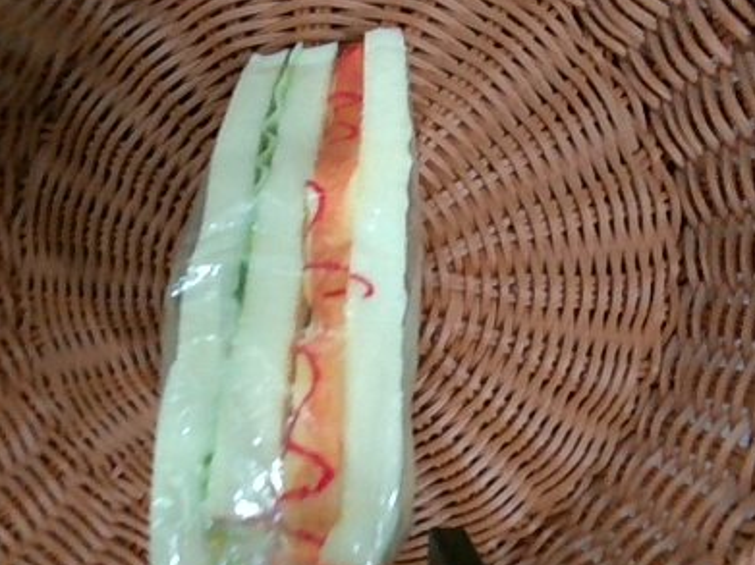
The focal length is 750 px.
Is the basket at (613,207) to the gripper's left or to its right?
A) left B) right
Answer:
B
How far do I shift left or right to line up with the sandwich at (294,322)?
Answer:
9 millimeters to the right
Determine the vertical component, in the gripper camera image, of the sandwich at (294,322)'s offset from the gripper's pointing line.
A) 46 millimeters up B) 46 millimeters down
Answer:
A
